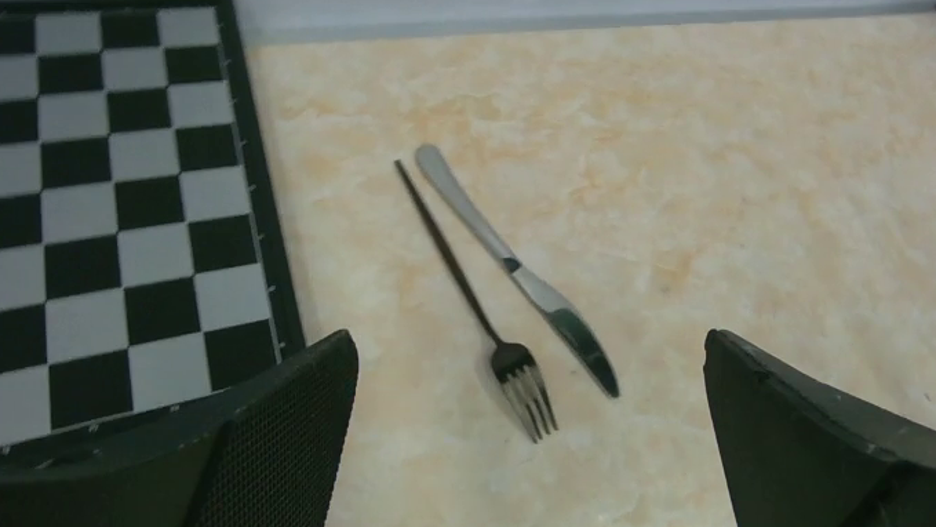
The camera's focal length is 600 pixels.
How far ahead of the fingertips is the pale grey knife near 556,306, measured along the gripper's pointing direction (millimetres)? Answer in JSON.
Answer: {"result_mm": 163}
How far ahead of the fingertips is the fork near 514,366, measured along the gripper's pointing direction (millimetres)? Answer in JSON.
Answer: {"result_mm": 109}
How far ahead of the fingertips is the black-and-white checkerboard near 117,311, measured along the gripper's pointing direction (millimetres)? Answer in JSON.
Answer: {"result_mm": 106}
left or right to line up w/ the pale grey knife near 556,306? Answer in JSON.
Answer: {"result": "right"}
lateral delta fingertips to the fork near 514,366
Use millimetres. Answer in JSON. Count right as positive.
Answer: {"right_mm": -10}
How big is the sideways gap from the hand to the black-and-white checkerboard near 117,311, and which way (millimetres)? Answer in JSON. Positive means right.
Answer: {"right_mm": -223}
